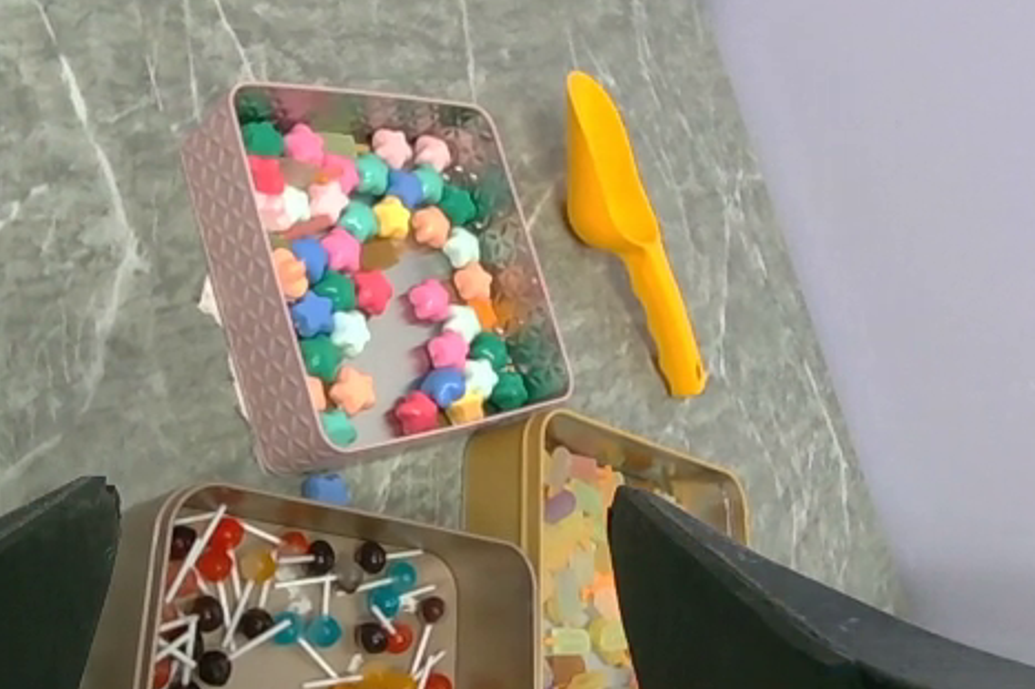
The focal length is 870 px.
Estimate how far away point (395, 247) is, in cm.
46.6
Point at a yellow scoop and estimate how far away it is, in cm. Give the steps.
Pixel: (632, 220)
Endpoints: (565, 83), (672, 395)
Size in pixels = √((672 − 565)² + (395 − 83)²) = 330 px
Actual size ≈ 22.6 cm
Distance from the camera = focal length × actual size ÷ size in pixels = 870 × 22.6 ÷ 330 = 59.6 cm
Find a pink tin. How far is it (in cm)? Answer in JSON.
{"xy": [373, 262], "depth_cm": 45.5}
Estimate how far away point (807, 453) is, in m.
0.717
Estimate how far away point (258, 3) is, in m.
0.463
